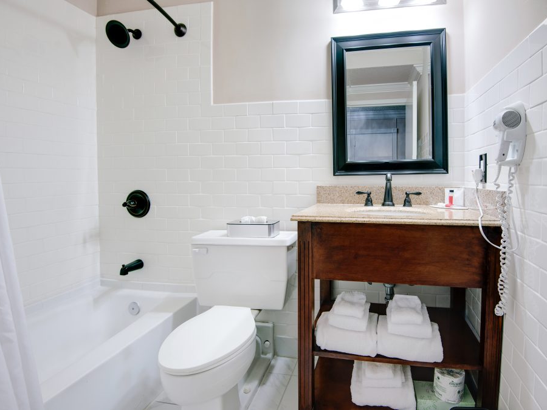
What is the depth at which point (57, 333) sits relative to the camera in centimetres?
192

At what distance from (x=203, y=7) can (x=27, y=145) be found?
1.31 m

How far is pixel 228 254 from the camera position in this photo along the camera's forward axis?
5.72 ft

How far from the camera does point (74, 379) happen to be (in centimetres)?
128

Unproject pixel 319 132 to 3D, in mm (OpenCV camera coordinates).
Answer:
(278, -433, 1936)

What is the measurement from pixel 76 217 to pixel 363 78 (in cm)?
198

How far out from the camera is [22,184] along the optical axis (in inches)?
72.6

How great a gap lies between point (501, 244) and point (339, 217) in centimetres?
58

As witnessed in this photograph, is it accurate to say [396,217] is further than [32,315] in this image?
No

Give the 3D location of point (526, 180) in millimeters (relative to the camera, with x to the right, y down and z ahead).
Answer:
(808, -78, 1014)

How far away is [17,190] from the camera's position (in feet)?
5.98

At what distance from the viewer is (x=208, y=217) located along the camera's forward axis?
212cm

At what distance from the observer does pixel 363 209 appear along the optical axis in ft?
5.35

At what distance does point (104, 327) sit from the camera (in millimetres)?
2130

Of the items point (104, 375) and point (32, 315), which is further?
point (32, 315)

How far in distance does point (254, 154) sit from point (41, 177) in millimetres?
1237

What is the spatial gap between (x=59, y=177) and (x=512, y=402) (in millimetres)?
2482

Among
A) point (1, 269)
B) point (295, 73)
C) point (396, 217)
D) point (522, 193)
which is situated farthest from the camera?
point (295, 73)

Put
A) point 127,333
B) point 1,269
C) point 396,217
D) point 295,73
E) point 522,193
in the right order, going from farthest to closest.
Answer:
point 295,73 > point 127,333 > point 396,217 > point 522,193 > point 1,269

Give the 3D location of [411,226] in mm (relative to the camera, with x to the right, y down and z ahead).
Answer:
(530, 84, 1240)

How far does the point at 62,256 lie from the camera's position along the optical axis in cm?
208

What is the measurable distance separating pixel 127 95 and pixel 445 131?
1.99 meters

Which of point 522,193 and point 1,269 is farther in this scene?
point 522,193
